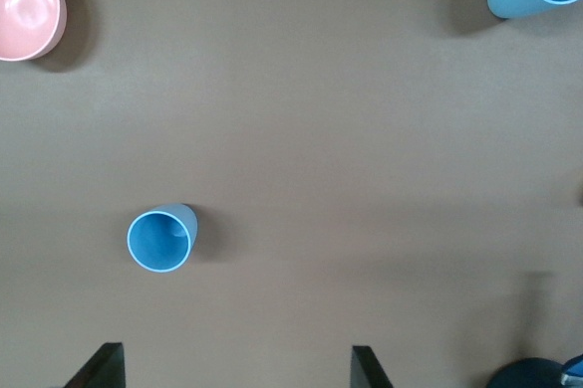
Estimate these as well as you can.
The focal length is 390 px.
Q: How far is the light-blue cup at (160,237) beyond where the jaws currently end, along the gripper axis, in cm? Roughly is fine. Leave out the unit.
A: 39
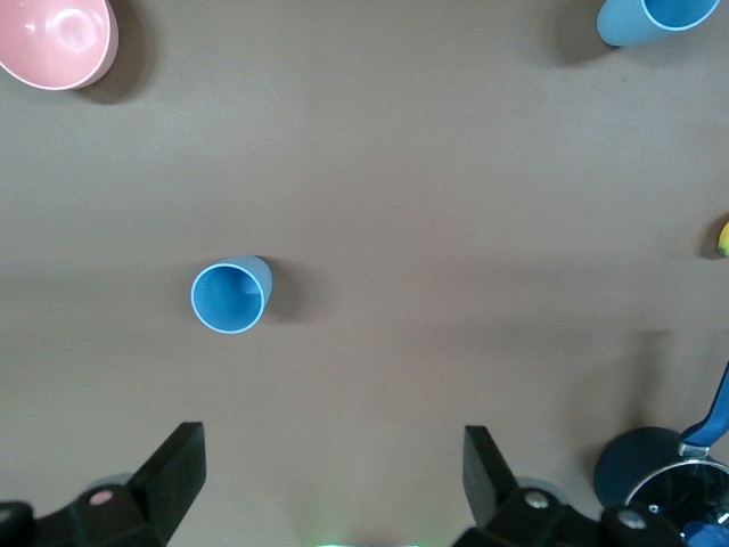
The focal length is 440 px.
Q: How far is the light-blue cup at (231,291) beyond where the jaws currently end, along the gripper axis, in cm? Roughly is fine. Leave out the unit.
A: 39
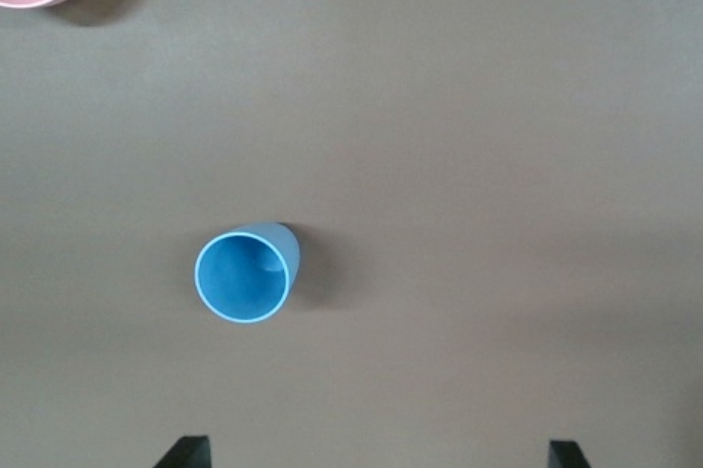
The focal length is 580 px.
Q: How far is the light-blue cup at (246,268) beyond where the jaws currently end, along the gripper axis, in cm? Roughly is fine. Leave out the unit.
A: 39
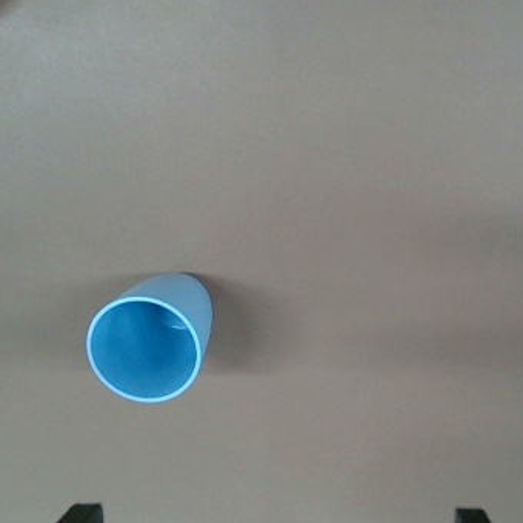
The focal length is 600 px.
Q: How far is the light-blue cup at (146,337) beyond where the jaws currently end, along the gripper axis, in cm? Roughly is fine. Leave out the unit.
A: 32
